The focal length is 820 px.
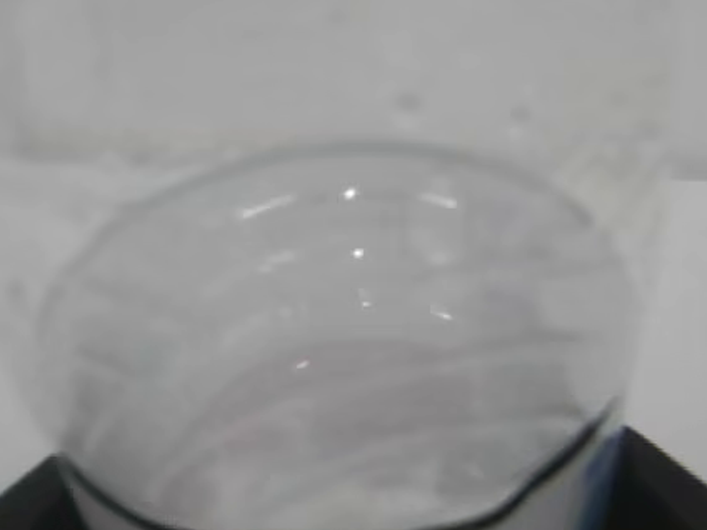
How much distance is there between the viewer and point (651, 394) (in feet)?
0.793

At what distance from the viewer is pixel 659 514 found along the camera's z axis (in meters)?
0.088

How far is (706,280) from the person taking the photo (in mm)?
280

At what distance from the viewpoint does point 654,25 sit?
31.0 centimetres

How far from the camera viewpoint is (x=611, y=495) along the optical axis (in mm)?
99

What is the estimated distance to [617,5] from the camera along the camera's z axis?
313 mm

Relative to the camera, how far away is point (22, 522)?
86mm

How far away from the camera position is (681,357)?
25.2 cm

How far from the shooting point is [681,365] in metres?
0.250
